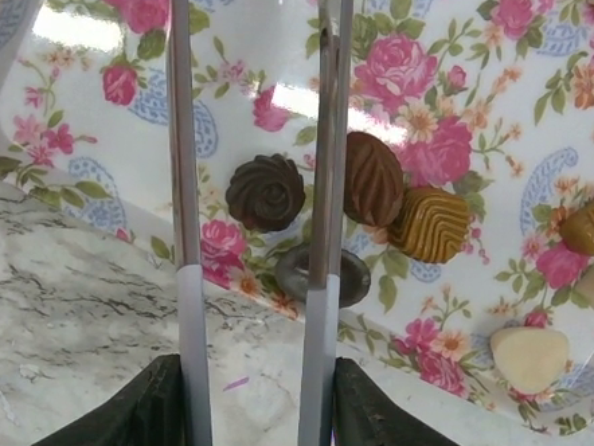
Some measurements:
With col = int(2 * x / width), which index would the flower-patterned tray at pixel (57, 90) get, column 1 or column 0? column 0
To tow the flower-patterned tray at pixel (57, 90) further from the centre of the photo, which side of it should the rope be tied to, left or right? left
